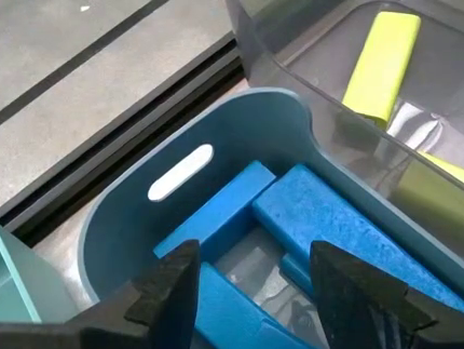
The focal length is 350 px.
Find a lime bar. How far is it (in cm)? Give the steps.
Pixel: (371, 93)
Endpoints: (358, 58), (403, 73)
Apparent span = sqrt((403 - 358)^2 + (73 - 58)^2) = 47 px
Physical span ≈ 2.5 cm
Distance = focal length * physical span / apparent span = 350 * 2.5 / 47 = 18.6 cm
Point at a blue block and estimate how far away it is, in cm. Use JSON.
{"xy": [222, 222], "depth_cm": 15.2}
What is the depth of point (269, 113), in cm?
14.7
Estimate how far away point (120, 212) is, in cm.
14.3
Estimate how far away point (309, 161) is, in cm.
15.0
